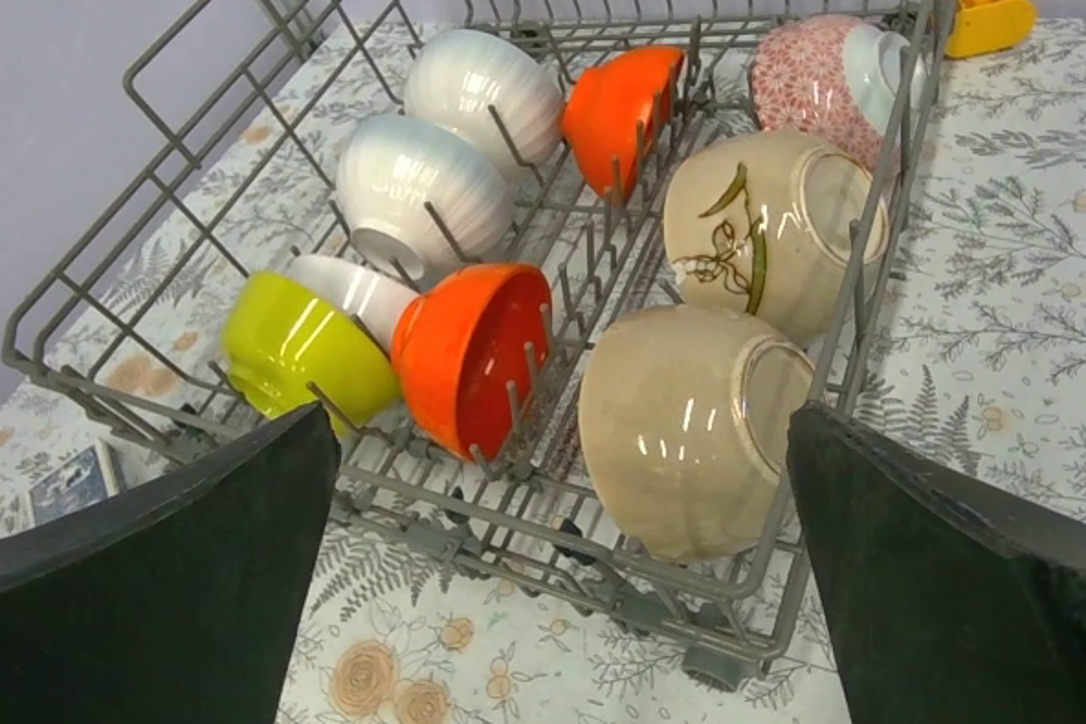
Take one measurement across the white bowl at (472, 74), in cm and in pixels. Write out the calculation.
Actual size ~ 10.8 cm
Edge pixels: (421, 54), (558, 142)
Size in pixels = sqrt((558 - 421)**2 + (142 - 54)**2) = 163 px
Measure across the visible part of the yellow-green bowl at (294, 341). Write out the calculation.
Actual size ~ 9.6 cm
Edge pixels: (230, 315), (377, 413)
Size in pixels = sqrt((377 - 230)**2 + (413 - 315)**2) = 177 px
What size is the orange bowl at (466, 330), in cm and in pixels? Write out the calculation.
Actual size ~ 9.7 cm
Edge pixels: (426, 433), (511, 264)
Size in pixels = sqrt((511 - 426)**2 + (433 - 264)**2) = 189 px
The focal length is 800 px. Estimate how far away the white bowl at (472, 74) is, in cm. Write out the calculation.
Distance from the camera = focal length * actual size / size in pixels = 800 * 10.8 / 163 = 53.0 cm
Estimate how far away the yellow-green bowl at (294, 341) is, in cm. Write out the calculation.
Distance from the camera = focal length * actual size / size in pixels = 800 * 9.6 / 177 = 43.4 cm
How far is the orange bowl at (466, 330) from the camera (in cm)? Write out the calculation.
Distance from the camera = focal length * actual size / size in pixels = 800 * 9.7 / 189 = 41.1 cm
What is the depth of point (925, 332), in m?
0.452
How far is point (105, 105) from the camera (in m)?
0.763
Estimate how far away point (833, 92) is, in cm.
42.1
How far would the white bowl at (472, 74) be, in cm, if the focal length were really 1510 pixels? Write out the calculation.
Distance from the camera = focal length * actual size / size in pixels = 1510 * 10.8 / 163 = 100.0 cm
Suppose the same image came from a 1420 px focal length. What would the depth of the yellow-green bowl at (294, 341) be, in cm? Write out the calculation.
Distance from the camera = focal length * actual size / size in pixels = 1420 * 9.6 / 177 = 77.0 cm
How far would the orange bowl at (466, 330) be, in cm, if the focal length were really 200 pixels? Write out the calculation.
Distance from the camera = focal length * actual size / size in pixels = 200 * 9.7 / 189 = 10.3 cm
